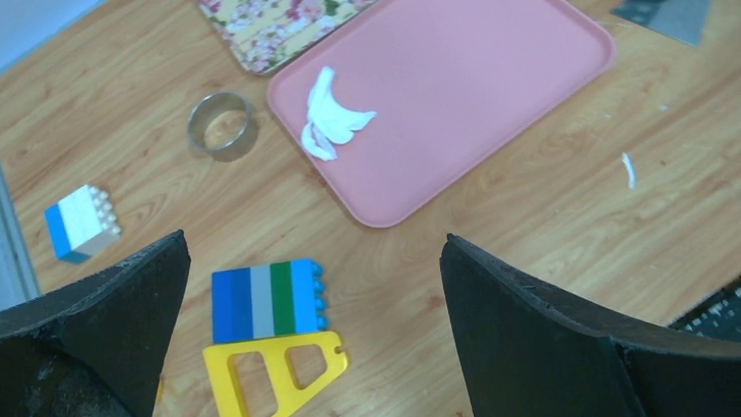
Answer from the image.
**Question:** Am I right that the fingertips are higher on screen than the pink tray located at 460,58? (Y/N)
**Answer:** N

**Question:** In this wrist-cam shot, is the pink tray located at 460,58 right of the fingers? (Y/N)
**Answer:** Y

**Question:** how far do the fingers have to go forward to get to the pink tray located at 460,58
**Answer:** 31.9 cm

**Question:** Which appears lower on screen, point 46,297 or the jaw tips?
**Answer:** point 46,297

